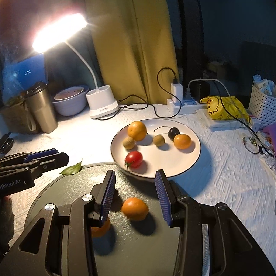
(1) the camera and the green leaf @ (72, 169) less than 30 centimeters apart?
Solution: yes
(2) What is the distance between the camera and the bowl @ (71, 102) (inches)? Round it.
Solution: about 15 inches
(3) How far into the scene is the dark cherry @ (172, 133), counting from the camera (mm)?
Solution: about 276 millimeters
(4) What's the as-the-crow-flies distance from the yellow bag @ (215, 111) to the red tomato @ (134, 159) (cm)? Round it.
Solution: about 25 centimeters
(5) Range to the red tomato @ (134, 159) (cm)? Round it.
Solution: about 22 centimeters
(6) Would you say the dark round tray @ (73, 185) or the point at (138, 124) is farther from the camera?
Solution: the point at (138, 124)
